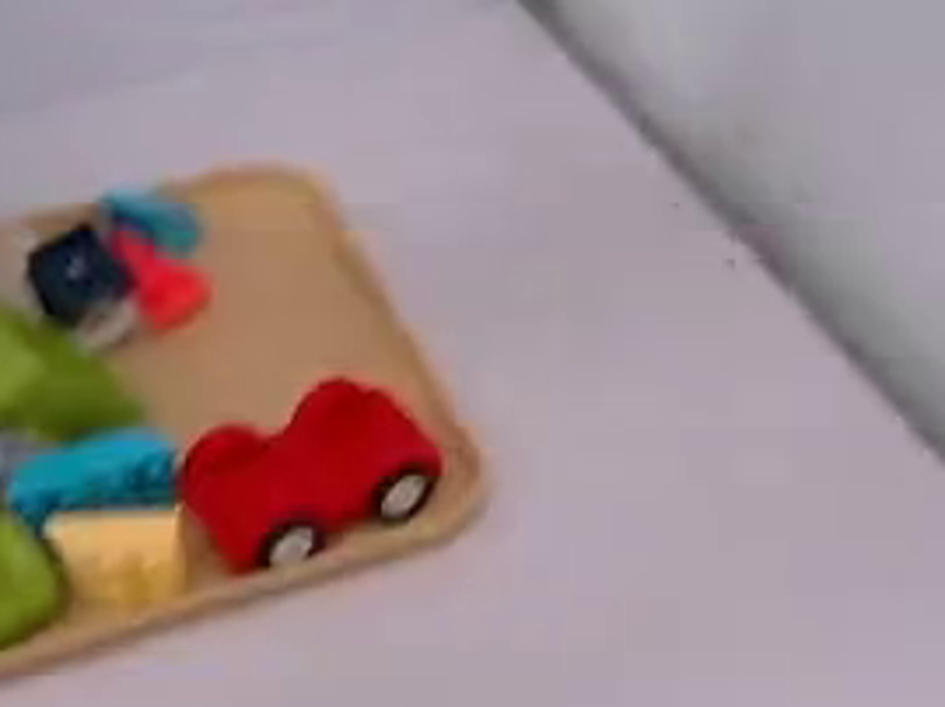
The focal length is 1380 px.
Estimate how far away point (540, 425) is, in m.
0.582
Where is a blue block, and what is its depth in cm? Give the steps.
Position in the image: (166, 222)
Opposite edges: (118, 192), (201, 243)
Apparent size = √((201 - 118)² + (243 - 192)²) = 97 px
Physical size ≈ 4.4 cm
Depth = focal length · physical size / apparent size = 1380 · 4.4 / 97 = 62.6 cm
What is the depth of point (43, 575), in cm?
49.2
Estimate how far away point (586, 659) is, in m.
0.499
